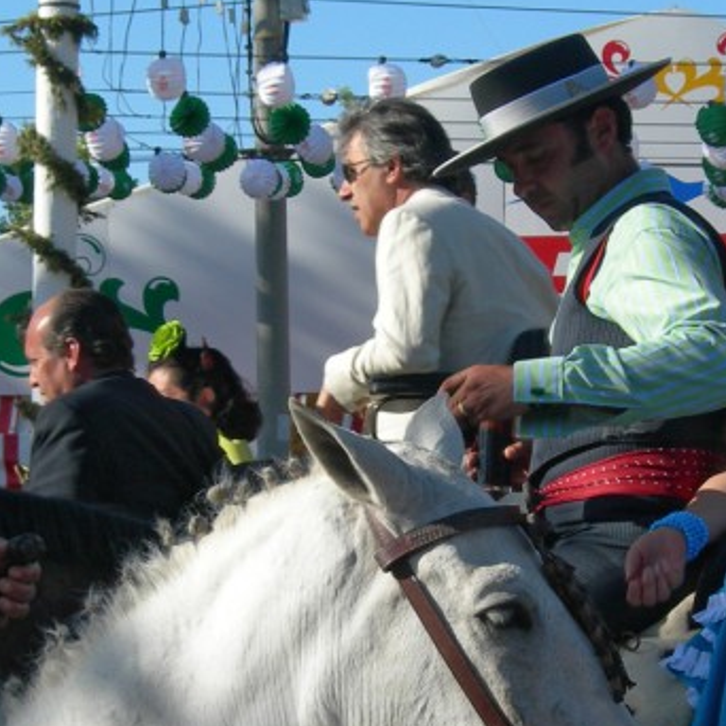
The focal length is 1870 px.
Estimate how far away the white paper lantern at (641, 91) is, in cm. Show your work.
Edges: (629, 106), (656, 86)
True size: about 22.4 cm
Apparent size = sqrt((656 - 629)^2 + (106 - 86)^2) = 34 px
Distance = focal length * true size / apparent size = 1870 * 22.4 / 34 = 1232.0 cm
